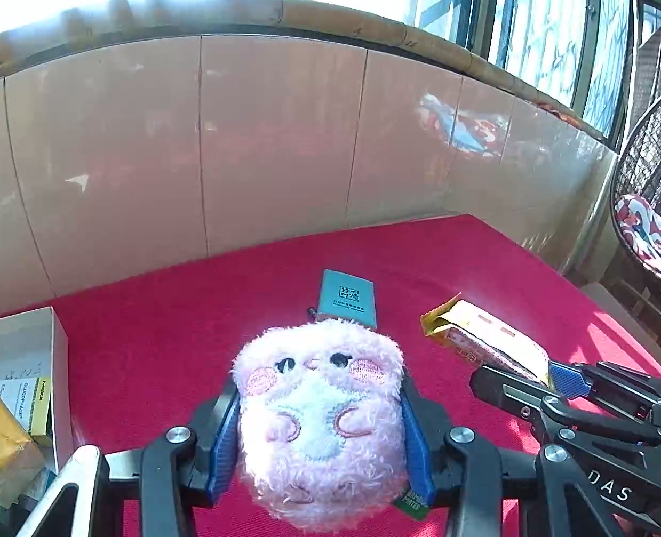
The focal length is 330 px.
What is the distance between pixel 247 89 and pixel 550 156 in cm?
85.2

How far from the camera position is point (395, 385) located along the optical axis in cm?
9.7

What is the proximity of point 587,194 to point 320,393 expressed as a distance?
1712 mm

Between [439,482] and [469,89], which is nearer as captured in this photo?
[439,482]

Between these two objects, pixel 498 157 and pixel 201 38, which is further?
pixel 498 157

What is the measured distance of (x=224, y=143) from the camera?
0.312 metres

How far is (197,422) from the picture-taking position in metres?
0.082

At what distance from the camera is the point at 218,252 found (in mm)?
377

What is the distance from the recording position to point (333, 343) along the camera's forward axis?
10.0 centimetres

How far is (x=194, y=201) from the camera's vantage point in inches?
12.89

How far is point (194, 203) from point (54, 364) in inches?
8.56

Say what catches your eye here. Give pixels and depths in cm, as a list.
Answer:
- white box [57,351]: 19.1 cm
- teal tissue pack [345,298]: 28.4 cm
- pink plush toy [321,421]: 8.3 cm
- red tablecloth [164,351]: 25.1 cm

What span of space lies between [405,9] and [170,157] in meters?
0.587

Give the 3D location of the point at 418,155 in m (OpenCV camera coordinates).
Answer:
(0.135, -0.174, 0.471)

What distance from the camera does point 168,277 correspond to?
0.331m

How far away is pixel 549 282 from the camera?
1.336 ft

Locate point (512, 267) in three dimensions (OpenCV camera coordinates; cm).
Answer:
(26.5, -0.4, 42.6)

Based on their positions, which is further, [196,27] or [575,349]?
[575,349]
